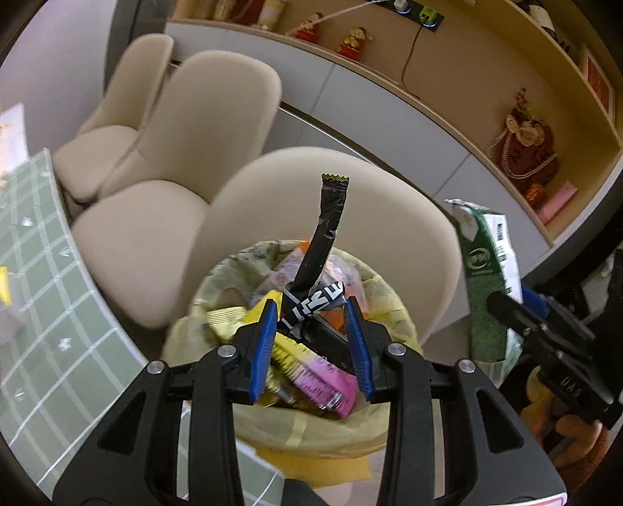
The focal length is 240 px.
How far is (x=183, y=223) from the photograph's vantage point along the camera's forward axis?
64.9cm

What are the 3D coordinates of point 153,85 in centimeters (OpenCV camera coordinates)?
(-59.2, -62.0, 60.5)

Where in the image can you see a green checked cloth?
[47, 311]

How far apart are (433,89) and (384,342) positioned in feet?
2.916

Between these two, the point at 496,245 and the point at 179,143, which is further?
the point at 179,143

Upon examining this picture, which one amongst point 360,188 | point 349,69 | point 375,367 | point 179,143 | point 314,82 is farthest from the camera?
point 179,143

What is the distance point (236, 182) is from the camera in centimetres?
23.5

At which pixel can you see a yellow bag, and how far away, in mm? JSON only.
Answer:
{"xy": [300, 428], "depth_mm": 127}

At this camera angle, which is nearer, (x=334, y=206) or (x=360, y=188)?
(x=334, y=206)

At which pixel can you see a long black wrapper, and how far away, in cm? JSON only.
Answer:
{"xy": [325, 234], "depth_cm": 12.6}

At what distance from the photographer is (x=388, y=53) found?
59.1 centimetres

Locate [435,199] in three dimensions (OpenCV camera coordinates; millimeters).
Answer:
(352, -137, 597)

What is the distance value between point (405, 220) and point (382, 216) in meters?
0.032

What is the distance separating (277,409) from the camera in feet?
0.457

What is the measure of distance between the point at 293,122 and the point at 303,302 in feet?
2.172

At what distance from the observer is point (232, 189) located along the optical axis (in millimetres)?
236

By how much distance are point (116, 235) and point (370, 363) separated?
2.394 ft

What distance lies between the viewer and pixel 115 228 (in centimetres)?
52.9

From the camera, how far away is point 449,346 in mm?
1300

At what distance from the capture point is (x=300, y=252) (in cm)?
27.0
